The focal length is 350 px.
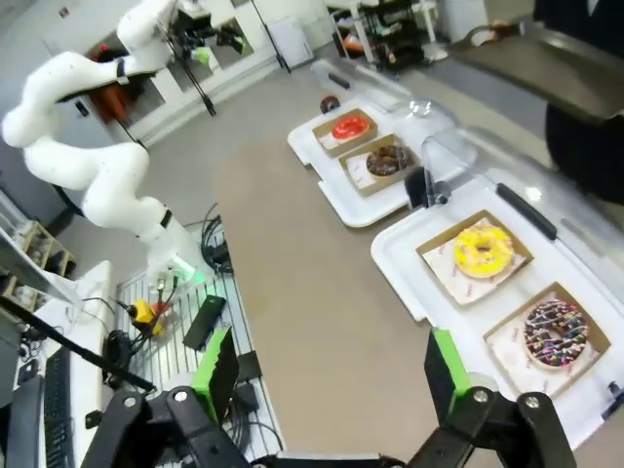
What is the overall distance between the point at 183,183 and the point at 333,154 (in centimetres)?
250.1

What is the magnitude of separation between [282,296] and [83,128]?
3.828 meters

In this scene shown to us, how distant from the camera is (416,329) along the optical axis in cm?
49.5

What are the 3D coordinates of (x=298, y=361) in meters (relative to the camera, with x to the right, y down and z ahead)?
(-0.023, 0.190, 0.538)

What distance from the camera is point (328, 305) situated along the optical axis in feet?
1.916

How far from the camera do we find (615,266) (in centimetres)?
38.6

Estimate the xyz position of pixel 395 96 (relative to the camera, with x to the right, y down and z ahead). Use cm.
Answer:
(15.1, -26.8, 60.6)

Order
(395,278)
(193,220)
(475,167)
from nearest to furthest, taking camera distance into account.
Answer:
(475,167), (395,278), (193,220)

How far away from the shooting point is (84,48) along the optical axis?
3.049m

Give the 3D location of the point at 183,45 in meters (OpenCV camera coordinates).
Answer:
(-0.280, -0.422, 0.647)

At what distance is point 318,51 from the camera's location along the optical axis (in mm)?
3986

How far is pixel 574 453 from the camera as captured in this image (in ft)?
0.931

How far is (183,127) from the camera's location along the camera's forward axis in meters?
4.028

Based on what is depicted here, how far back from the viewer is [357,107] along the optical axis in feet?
3.021

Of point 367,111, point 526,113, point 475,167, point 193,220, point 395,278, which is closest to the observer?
point 475,167

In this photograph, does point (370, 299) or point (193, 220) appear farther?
point (193, 220)

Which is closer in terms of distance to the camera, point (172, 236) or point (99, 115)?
point (172, 236)

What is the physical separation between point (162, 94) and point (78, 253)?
211.6 centimetres

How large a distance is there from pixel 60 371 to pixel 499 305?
1.161 meters

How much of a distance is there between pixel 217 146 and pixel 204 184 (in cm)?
56.2

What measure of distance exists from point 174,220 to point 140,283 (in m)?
0.314

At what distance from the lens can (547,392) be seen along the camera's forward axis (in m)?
0.351

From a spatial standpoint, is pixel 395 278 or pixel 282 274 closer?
pixel 395 278
